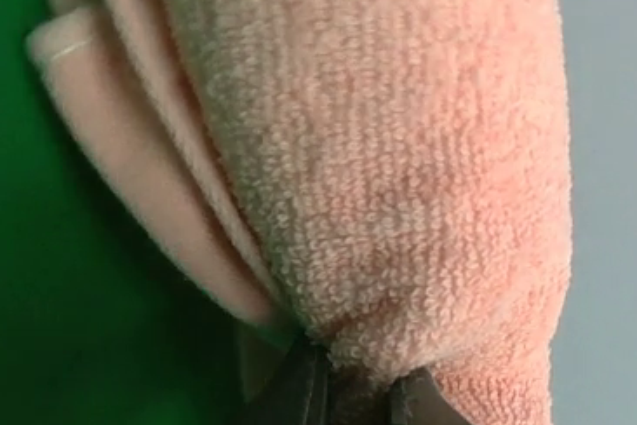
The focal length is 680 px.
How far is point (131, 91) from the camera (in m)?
0.120
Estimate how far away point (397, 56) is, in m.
0.117
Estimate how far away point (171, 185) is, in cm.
12.4
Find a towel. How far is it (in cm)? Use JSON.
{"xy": [301, 47], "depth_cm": 11.4}
